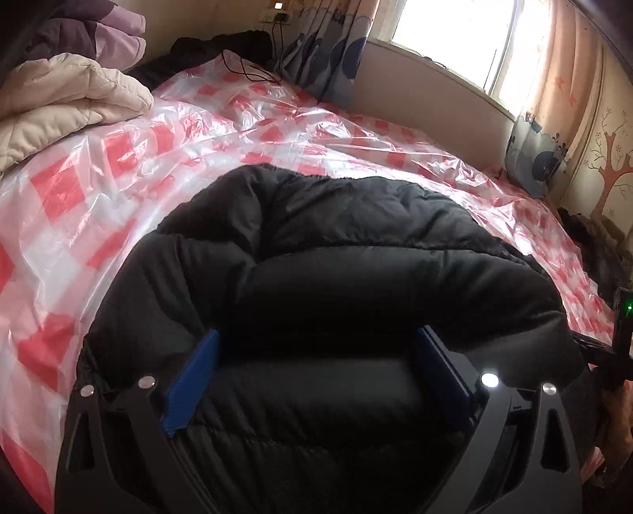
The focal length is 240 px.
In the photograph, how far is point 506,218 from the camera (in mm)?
554

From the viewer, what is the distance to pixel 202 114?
15.57 inches

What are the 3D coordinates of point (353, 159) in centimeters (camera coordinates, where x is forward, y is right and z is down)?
(53.4, 8.4, -24.9)

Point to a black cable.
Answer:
(248, 75)

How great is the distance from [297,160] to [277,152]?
0.154 feet

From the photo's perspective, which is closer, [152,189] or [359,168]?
[152,189]

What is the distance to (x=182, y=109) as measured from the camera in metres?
0.340

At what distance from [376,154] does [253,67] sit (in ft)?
1.564

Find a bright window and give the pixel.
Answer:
(454,35)

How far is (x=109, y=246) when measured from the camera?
15.2 cm

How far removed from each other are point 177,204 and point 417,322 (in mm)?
250

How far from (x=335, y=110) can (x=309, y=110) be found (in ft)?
0.726

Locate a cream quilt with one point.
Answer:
(67,99)

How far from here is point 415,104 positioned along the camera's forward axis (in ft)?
2.585

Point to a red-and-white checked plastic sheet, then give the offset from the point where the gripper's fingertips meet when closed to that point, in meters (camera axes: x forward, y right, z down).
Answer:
(131, 169), offset (0.078, -0.219, -0.147)

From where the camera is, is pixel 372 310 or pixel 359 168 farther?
pixel 359 168

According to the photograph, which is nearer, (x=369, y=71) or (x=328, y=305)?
(x=328, y=305)

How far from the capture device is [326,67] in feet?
2.165

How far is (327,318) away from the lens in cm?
11.7

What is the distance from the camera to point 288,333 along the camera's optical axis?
11.8cm

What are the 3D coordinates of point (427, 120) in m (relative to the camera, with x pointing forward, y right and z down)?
(0.825, 0.464, -0.612)
